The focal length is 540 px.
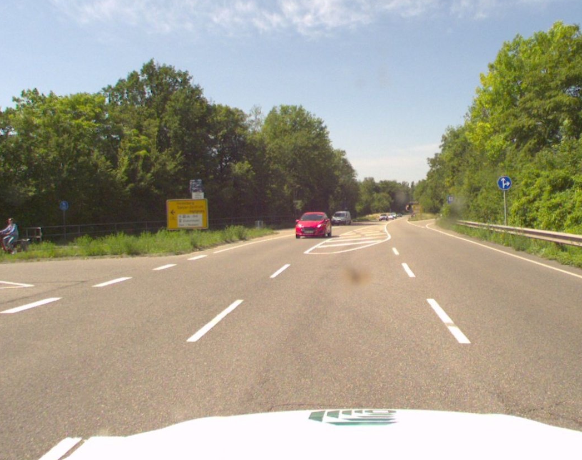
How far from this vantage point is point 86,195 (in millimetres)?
37955

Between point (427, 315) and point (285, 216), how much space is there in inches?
2349

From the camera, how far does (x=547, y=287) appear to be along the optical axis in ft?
31.2

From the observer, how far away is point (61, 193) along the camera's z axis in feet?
132

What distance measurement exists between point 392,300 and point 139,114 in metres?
43.2

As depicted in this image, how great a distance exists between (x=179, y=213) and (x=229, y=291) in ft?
55.7

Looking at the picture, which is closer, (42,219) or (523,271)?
(523,271)

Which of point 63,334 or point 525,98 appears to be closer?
point 63,334

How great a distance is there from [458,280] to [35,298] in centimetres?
801

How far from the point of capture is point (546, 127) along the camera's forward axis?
91.5 feet

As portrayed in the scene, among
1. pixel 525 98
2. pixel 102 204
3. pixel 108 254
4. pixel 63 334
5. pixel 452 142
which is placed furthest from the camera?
pixel 452 142

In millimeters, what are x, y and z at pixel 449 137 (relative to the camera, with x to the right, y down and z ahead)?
(18505, -10619, 60440)

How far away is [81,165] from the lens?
37.8m

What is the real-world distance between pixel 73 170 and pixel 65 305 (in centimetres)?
3045

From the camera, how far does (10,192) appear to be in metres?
34.0

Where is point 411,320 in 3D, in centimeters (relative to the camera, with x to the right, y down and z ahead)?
(164, 119, 719)

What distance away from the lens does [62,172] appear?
41897mm

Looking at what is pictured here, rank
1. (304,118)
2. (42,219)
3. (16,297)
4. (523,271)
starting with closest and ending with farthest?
(16,297) → (523,271) → (42,219) → (304,118)

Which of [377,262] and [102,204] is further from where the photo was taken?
[102,204]

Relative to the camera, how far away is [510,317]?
23.2ft

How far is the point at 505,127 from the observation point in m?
34.7

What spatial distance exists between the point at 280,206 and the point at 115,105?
2412 cm

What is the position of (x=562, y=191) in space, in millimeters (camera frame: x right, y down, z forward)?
(11360, -1586, 21344)
